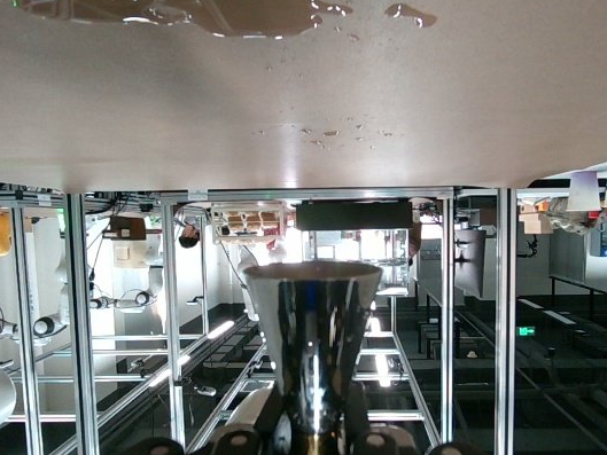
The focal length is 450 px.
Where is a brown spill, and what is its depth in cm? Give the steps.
Pixel: (231, 5)
Edge pixels: (17, 5), (348, 5)
Size in pixels = 348 − 17 = 331 px
Physical size ≈ 14.4 cm
Distance from the camera = focal length × physical size / size in pixels = 450 × 14.4 / 331 = 19.6 cm
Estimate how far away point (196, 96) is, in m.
0.334
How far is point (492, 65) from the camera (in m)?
0.281
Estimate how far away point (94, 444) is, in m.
1.276
